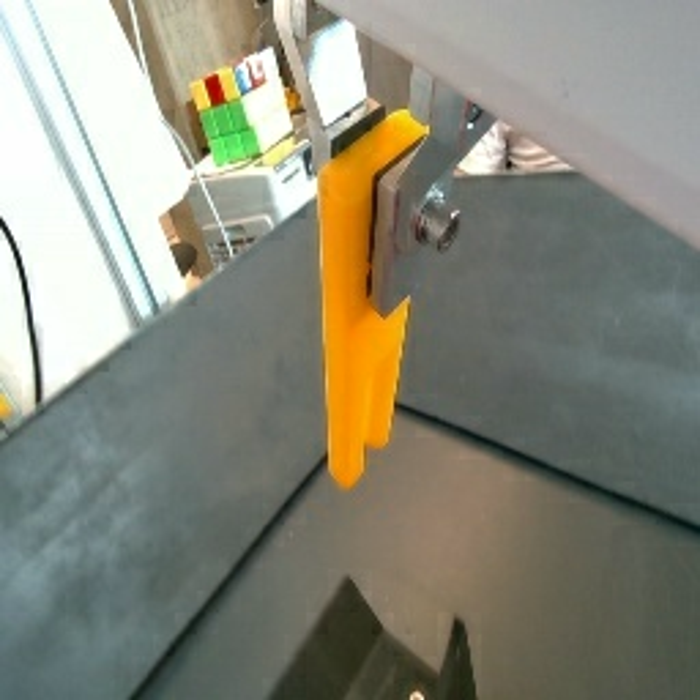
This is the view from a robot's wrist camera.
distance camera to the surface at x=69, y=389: 0.409 metres.
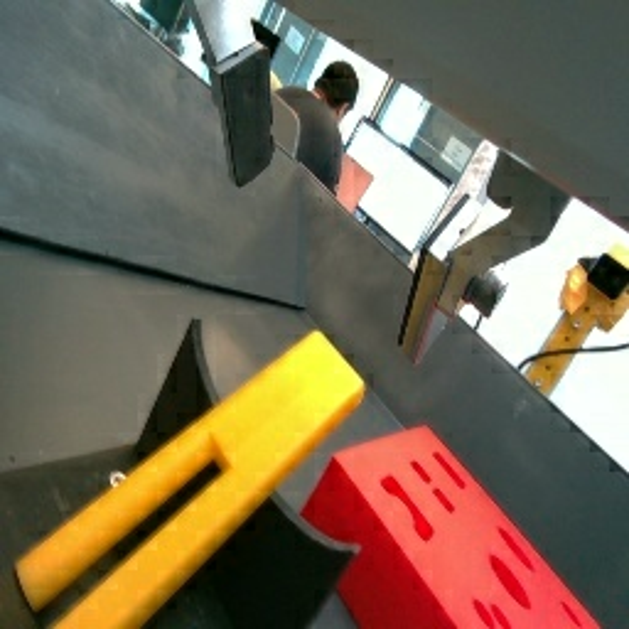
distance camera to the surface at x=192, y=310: 0.397 metres.
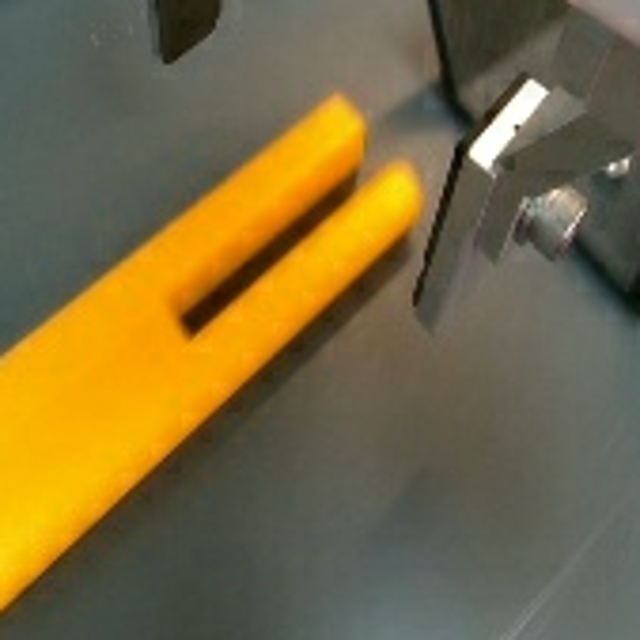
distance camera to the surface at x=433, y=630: 0.142 metres.
